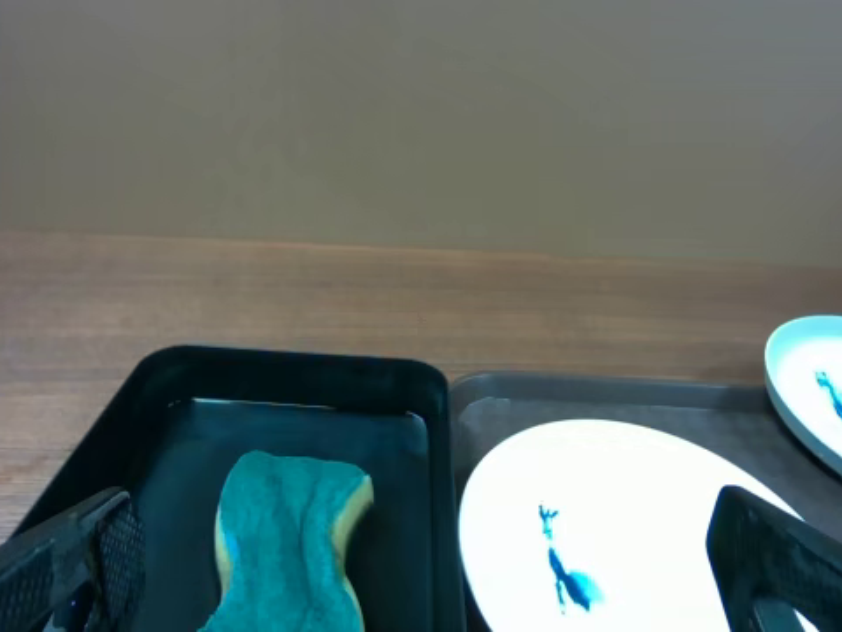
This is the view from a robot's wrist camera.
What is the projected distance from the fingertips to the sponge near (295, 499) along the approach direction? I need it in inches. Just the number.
5.2
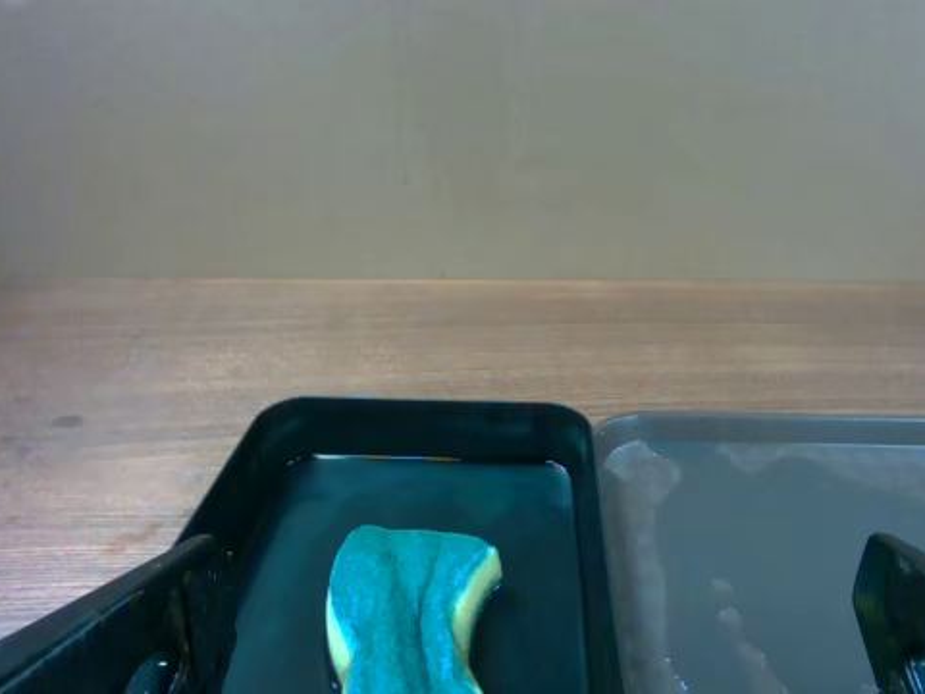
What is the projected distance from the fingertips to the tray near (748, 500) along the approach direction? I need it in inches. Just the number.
8.3
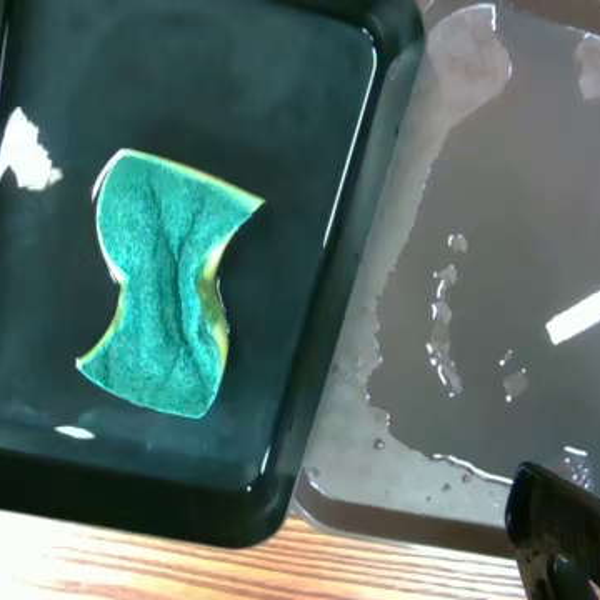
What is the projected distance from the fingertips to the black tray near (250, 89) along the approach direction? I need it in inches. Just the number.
8.0
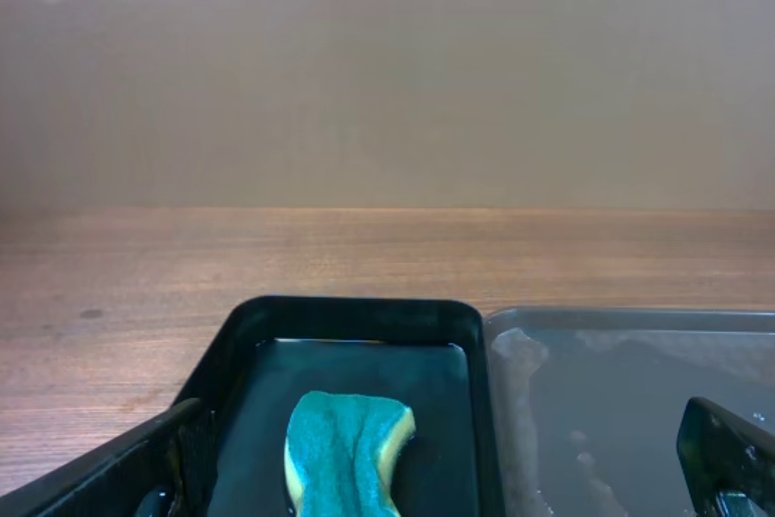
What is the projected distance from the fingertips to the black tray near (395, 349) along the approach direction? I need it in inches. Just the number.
9.0
